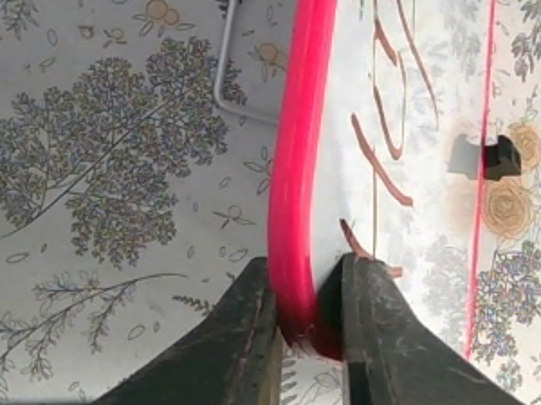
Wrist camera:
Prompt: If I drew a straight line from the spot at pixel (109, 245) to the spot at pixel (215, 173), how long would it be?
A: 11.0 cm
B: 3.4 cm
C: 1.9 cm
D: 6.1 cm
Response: D: 6.1 cm

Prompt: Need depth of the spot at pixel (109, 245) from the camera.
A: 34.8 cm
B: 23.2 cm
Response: A: 34.8 cm

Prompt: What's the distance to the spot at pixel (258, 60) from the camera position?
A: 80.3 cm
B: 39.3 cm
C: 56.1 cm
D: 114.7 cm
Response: B: 39.3 cm

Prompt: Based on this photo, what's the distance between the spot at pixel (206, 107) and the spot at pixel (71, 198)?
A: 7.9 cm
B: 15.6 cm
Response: A: 7.9 cm

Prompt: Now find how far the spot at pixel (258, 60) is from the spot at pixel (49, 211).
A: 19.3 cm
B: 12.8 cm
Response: B: 12.8 cm

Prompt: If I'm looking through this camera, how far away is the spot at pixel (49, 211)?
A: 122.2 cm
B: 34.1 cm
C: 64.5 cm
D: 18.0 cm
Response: B: 34.1 cm

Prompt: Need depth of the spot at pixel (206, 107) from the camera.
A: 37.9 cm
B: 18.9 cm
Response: A: 37.9 cm

